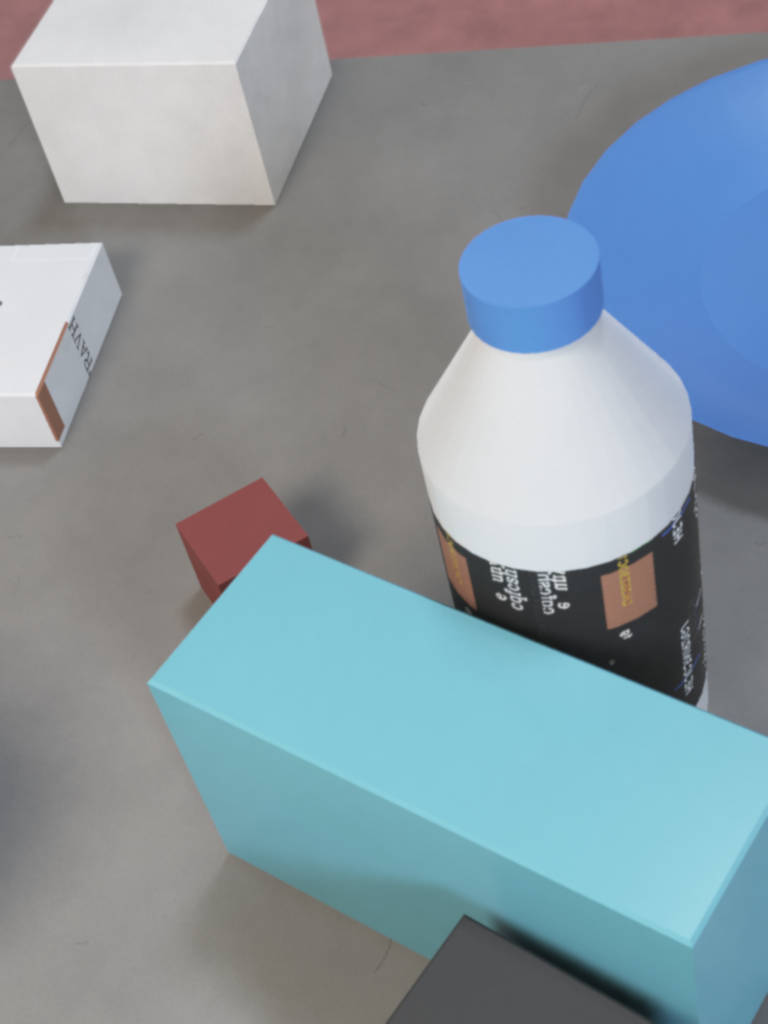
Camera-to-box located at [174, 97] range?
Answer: 62.2 centimetres
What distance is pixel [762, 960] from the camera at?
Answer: 38.8 centimetres
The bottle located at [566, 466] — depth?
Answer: 36.4 centimetres
